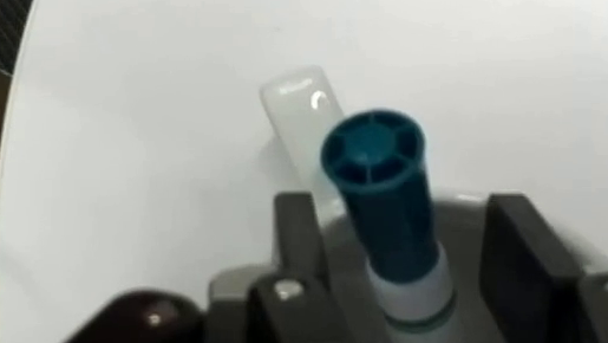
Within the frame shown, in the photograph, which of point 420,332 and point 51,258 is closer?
point 420,332

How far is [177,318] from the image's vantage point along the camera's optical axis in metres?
0.117

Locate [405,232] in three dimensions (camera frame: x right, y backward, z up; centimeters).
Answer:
(1.9, -16.4, -1.1)

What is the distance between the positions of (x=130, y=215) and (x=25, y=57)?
6.1cm

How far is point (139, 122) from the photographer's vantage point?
0.890 ft

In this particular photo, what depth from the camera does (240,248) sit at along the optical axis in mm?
270

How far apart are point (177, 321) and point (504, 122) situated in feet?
0.552

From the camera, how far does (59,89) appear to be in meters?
0.272

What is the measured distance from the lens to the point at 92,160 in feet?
0.895

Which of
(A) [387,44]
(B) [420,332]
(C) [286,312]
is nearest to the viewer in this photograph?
(C) [286,312]

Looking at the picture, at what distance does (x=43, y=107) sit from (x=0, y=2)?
2.587 feet

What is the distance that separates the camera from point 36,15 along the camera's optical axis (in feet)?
0.888

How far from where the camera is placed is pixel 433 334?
192mm

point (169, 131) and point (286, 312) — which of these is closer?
point (286, 312)

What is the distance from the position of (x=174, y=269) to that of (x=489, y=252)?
0.130m

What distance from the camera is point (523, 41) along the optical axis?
10.29 inches

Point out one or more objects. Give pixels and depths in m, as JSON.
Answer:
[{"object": "marker", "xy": [413, 292], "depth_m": 0.180}]

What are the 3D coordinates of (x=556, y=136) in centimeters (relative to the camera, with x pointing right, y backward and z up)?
(7.4, -26.1, 1.0)
